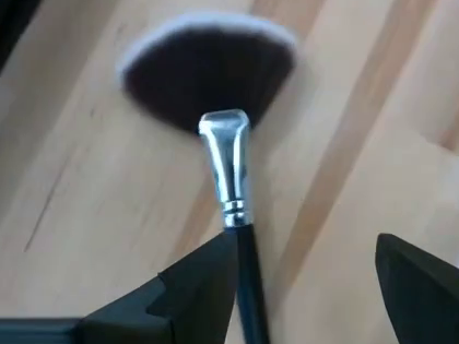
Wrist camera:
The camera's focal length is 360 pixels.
finger-to-dark fan-headed makeup brush at 222,154 gap: 2 inches
